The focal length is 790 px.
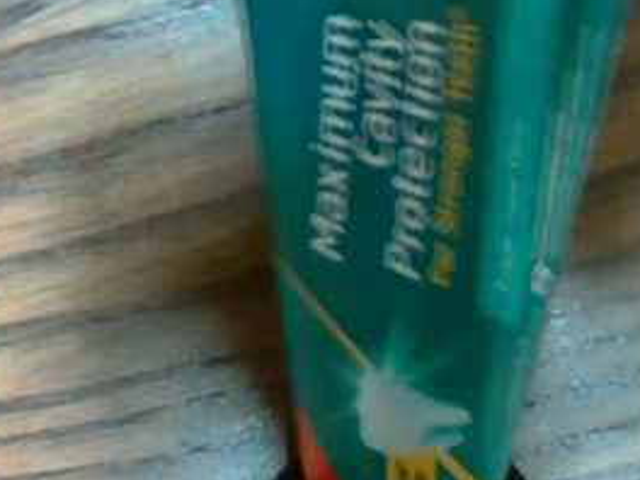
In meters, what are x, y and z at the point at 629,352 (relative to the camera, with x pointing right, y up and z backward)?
(0.034, -0.012, -0.084)

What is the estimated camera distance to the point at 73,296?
8.6cm

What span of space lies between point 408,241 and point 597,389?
0.038m

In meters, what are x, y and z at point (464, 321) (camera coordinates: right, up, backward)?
(0.012, -0.007, -0.063)

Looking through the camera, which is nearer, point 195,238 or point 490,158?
point 490,158

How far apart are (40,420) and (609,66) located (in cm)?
7.3

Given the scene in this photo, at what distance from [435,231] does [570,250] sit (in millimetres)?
24

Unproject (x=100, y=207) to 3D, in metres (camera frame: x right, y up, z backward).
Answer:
(-0.022, 0.003, -0.081)

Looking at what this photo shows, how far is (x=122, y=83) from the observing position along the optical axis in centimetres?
7.5

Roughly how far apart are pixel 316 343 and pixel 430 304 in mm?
11

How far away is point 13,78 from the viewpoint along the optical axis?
0.248ft

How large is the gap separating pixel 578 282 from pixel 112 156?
49 mm

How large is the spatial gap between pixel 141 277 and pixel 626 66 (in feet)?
0.173

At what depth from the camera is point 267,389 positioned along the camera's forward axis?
0.295 feet

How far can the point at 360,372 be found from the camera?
0.066m

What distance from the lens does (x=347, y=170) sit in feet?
0.203

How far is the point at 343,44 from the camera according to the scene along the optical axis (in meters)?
0.060

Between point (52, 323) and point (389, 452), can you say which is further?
point (52, 323)

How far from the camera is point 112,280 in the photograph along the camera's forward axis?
3.34 inches

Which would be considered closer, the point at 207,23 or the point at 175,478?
the point at 207,23

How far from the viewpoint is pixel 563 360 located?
3.35 inches
